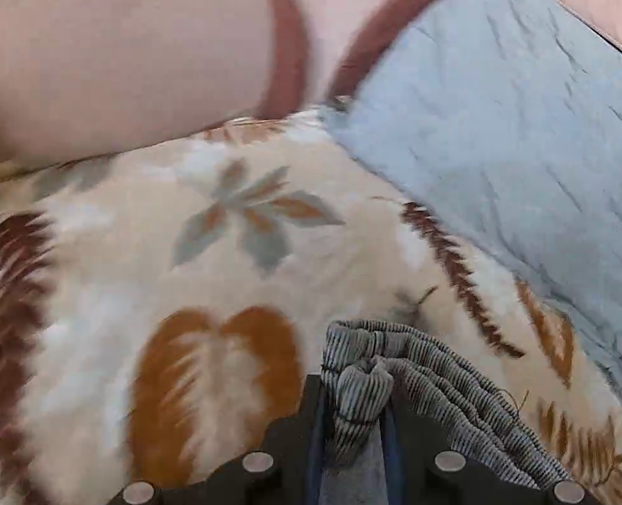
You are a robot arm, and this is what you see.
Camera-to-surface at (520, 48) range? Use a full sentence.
From where the picture was taken, the surface at (520, 48) is about 0.384 m away.
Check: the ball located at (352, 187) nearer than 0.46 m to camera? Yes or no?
This image doesn't seem to have a ball in it.
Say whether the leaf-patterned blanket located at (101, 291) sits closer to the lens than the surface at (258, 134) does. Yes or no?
Yes.
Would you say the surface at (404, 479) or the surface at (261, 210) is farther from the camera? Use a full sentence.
Given the surface at (404, 479) and the surface at (261, 210), the farther one from the lens is the surface at (261, 210).
